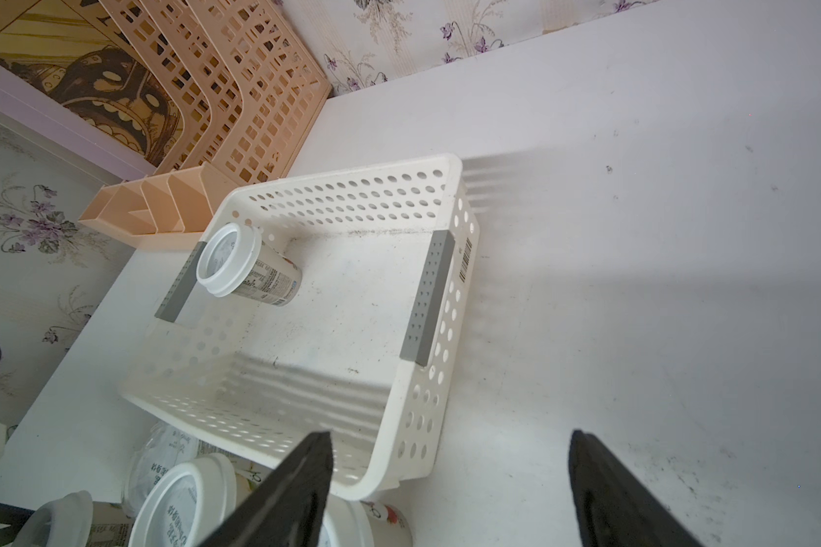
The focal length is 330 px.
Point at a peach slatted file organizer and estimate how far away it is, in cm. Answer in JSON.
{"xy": [167, 74], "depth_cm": 51.3}
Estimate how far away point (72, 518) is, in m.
0.246
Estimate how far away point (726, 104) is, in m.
0.267
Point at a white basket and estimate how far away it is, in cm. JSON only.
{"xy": [272, 373], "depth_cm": 33.2}
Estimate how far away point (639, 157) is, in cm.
27.7
